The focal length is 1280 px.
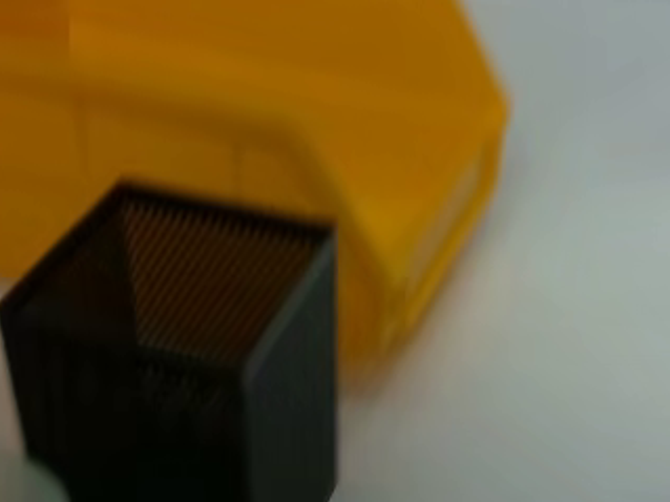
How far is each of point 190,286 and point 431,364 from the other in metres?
0.126

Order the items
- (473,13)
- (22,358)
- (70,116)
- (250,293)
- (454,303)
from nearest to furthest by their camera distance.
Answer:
(22,358), (250,293), (70,116), (454,303), (473,13)

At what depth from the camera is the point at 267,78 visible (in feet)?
1.835

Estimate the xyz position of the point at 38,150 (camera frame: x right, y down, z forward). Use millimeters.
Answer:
(-108, -37, 468)

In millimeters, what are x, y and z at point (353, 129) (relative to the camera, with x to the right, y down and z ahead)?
(8, -53, 550)

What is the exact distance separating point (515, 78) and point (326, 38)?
18.5cm

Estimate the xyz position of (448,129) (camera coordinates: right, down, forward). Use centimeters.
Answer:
(4.7, -5.1, 53.2)

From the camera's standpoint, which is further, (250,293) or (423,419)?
(423,419)

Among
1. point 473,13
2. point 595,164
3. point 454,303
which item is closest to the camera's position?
point 454,303

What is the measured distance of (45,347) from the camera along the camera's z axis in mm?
335

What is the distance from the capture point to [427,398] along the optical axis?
47.3 centimetres

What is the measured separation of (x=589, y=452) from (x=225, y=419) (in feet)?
0.552

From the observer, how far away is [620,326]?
1.666 feet

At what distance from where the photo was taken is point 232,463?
0.339 metres

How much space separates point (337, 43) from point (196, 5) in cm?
6.6

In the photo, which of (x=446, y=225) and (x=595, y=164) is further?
(x=595, y=164)

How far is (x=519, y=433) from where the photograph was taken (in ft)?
1.497

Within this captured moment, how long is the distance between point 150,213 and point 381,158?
0.180m

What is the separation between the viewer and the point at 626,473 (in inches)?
17.33

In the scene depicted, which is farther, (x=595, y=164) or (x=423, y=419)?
(x=595, y=164)

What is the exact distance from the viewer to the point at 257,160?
0.427 m

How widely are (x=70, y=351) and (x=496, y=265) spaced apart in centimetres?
25.3

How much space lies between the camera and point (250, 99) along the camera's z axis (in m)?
0.414
